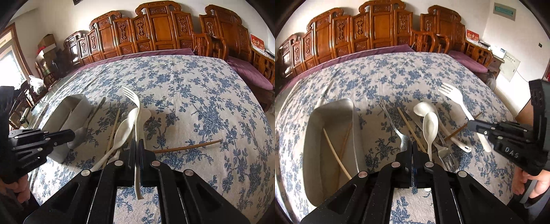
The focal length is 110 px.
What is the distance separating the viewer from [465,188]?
0.171ft

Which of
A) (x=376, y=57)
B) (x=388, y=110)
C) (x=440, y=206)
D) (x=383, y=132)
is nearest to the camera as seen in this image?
(x=440, y=206)

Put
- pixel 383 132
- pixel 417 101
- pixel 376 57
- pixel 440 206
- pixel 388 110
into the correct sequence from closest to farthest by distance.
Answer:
pixel 440 206 < pixel 383 132 < pixel 388 110 < pixel 417 101 < pixel 376 57

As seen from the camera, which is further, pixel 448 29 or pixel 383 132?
pixel 448 29

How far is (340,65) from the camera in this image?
41.7cm

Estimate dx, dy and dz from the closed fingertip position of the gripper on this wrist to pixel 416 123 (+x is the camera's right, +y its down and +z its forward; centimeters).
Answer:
(0.9, -2.1, 10.7)

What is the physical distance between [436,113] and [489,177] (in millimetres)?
200

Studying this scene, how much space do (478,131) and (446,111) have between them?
0.450 feet

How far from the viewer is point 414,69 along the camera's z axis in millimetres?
404

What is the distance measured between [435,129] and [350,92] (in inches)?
10.69

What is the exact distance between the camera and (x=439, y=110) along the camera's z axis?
27.3 cm

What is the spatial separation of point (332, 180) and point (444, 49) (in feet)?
3.190

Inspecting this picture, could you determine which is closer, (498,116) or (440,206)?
(440,206)

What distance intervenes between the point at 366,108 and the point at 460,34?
1.637m

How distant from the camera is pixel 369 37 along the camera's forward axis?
837 mm

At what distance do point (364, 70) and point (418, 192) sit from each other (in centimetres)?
45.1

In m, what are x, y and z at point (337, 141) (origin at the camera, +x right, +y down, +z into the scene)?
(-0.164, 0.053, 0.186)

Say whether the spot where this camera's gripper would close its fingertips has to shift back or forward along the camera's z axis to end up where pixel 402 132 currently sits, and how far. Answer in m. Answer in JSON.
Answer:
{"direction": "forward", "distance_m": 0.093}

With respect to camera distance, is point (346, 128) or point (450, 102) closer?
point (346, 128)

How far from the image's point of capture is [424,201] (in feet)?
0.455

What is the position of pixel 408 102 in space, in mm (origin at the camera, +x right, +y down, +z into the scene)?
(-10, -38, 278)

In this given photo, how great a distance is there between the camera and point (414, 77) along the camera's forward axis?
363 mm

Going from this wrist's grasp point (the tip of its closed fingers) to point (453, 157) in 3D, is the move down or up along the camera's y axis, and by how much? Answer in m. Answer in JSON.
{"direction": "down", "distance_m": 0.044}

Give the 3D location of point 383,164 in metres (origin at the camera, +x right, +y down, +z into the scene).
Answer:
(-0.052, 0.086, 0.175)

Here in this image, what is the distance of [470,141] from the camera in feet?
0.724

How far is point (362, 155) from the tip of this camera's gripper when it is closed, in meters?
0.101

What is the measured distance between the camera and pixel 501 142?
0.285 ft
